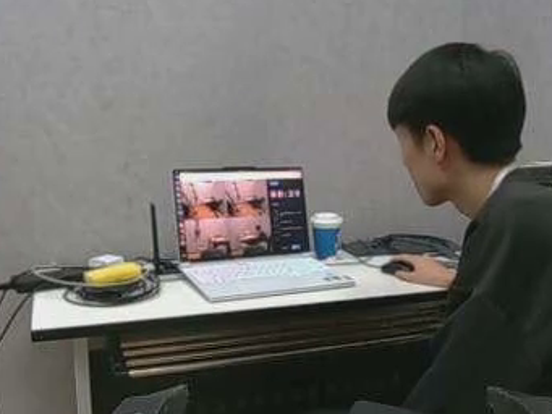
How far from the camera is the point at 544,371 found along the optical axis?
2.232 feet

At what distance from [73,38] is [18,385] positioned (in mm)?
853

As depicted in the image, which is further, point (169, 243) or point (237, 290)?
point (169, 243)

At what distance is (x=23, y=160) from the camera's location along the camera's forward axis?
135.8 cm

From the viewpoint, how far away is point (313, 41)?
1.518 metres

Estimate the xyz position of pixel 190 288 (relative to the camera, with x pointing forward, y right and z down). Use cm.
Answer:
(122.2, -17.8, 17.4)

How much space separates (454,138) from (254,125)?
2.439ft

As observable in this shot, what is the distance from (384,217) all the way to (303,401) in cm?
57.3

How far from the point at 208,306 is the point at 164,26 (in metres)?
0.711

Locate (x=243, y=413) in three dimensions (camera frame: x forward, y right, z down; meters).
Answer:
(1.417, -0.077, 0.520)

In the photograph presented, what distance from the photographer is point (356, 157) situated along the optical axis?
5.240ft

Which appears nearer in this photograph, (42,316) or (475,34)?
(42,316)

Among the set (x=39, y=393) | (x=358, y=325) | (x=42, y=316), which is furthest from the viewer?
(x=39, y=393)

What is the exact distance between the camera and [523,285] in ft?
2.307

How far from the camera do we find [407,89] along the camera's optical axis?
2.836 feet

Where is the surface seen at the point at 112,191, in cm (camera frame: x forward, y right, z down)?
(142.2, -39.6, -3.9)

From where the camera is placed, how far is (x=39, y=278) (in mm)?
1205

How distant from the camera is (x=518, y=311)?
2.310ft

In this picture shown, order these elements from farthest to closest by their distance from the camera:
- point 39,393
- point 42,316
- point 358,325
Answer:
point 39,393, point 358,325, point 42,316

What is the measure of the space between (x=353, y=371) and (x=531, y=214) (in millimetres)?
905

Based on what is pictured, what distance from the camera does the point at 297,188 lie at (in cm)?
141.2

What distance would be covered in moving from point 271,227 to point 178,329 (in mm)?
363

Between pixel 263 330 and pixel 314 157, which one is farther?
pixel 314 157
